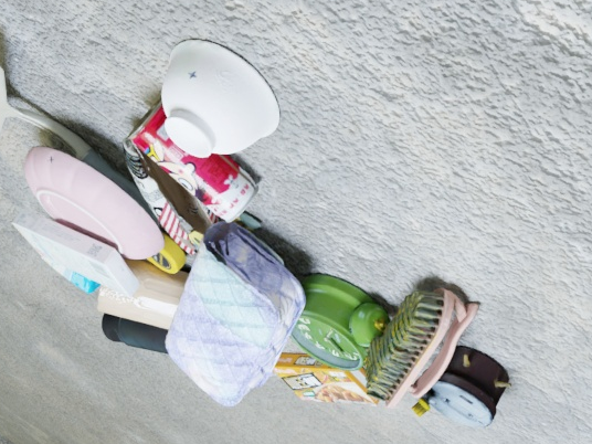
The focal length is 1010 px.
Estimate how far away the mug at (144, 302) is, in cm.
133.1
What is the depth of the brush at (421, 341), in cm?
103.0
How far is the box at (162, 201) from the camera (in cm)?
110.0
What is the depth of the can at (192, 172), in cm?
101.4
